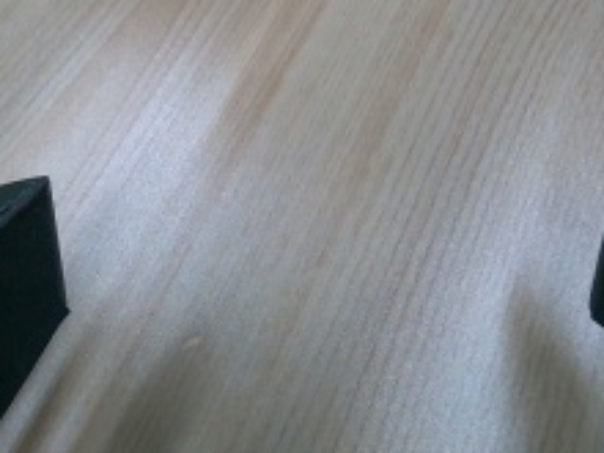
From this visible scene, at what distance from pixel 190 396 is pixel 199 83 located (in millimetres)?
72

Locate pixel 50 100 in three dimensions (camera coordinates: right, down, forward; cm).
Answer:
(-6.2, -3.1, 14.3)

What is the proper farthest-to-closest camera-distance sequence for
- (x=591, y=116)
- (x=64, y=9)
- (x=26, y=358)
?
(x=64, y=9) > (x=591, y=116) > (x=26, y=358)

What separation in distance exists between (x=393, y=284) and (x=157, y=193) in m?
0.055

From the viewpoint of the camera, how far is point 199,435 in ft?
0.365

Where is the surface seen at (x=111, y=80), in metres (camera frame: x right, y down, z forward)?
(-0.047, -0.036, 0.144)

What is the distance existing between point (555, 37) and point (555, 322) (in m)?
0.068

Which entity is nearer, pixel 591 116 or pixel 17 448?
pixel 17 448

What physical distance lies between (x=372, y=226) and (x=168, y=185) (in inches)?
1.79

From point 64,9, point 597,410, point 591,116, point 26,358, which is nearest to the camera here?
point 26,358

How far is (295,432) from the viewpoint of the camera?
0.111 m

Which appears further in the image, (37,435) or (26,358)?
(37,435)

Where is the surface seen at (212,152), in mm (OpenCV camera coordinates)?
(-20, -17, 134)

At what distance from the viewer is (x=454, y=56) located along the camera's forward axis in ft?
0.459

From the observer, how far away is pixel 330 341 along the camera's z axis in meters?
0.117

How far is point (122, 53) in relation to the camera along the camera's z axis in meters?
0.147

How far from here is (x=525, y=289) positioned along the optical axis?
0.389 ft

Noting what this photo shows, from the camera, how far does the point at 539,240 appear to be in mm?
122

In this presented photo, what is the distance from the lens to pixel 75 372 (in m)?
0.117

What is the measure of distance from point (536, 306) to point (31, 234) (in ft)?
0.299

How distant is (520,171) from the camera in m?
0.128

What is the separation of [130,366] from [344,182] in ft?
0.190

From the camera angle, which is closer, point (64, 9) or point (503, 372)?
point (503, 372)
